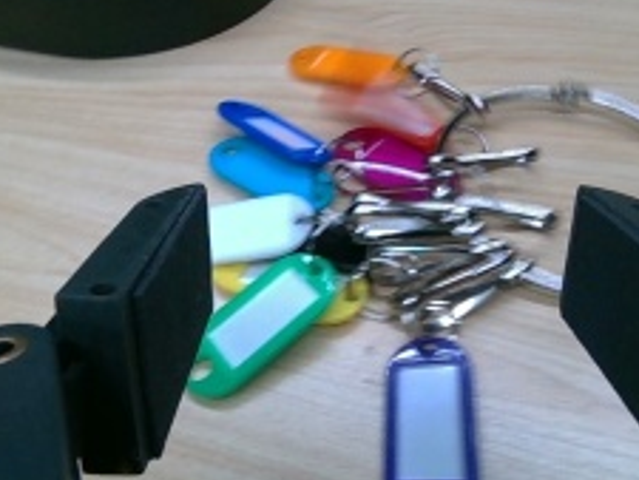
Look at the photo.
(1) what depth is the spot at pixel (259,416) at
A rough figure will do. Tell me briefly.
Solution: The depth is 153 mm.
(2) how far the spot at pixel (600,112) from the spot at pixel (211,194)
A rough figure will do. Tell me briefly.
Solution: Around 140 mm, point to point.
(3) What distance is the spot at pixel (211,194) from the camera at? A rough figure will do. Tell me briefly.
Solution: I'd estimate 202 mm.
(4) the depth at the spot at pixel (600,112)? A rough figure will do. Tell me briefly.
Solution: Approximately 216 mm.
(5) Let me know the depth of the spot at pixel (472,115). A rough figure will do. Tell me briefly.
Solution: Its depth is about 216 mm.
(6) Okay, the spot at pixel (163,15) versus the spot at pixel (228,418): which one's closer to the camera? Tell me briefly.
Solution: the spot at pixel (228,418)
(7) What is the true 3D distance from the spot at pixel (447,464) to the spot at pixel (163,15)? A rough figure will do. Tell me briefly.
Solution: Around 197 mm.
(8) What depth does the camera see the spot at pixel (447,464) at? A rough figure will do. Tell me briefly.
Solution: I'd say 140 mm.
